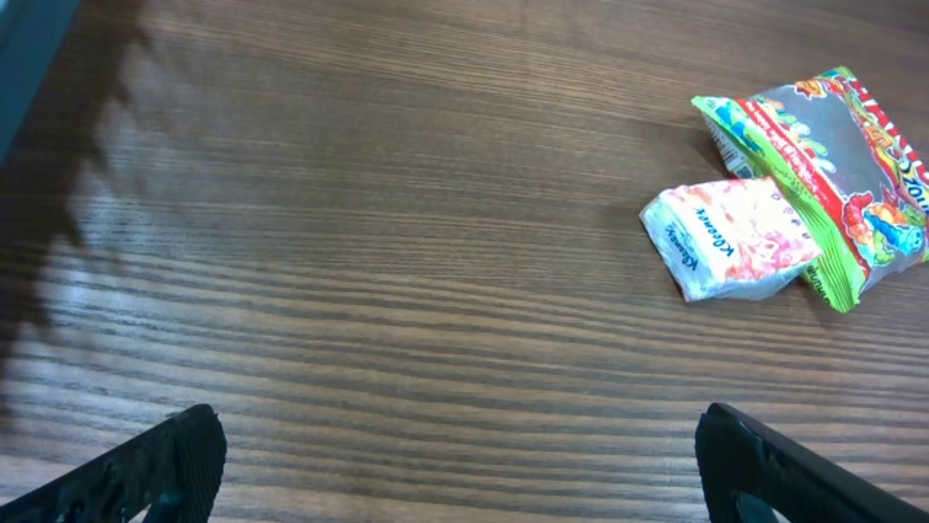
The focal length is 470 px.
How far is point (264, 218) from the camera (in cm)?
21.4
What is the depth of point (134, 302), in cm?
18.7
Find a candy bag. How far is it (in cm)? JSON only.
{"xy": [810, 135], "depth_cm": 25.3}
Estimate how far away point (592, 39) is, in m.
0.31
